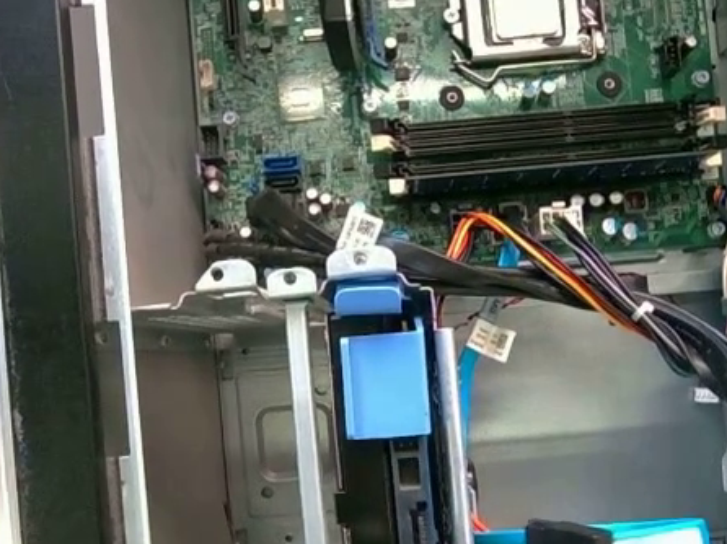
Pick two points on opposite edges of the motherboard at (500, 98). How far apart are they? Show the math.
Physical size: about 24.5 cm
Endpoints: (198, 98), (716, 98)
Apparent size = 716 - 198 = 518 px
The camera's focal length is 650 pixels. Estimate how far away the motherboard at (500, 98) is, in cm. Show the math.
Distance from the camera = focal length * physical size / apparent size = 650 * 24.5 / 518 = 30.7 cm
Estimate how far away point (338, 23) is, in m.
0.242
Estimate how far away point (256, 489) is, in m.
0.314
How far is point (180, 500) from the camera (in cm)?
23.7
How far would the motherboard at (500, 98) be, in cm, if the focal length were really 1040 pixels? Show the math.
Distance from the camera = focal length * physical size / apparent size = 1040 * 24.5 / 518 = 49.2 cm
